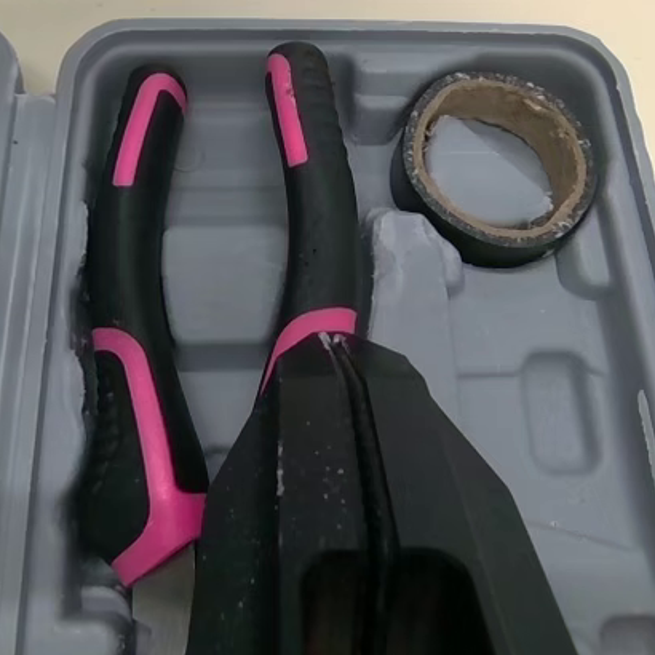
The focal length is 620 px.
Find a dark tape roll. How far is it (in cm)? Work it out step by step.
Pixel: (505, 101)
Edge pixels: (417, 101), (571, 229)
Size in the image = sqrt((571 - 417)^2 + (229 - 101)^2) = 200 px
Real size ≈ 4.2 cm
Depth = focal length * real size / size in the image = 620 * 4.2 / 200 = 13.0 cm
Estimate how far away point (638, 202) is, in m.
0.13
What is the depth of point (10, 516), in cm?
10.2
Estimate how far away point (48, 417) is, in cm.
10.9
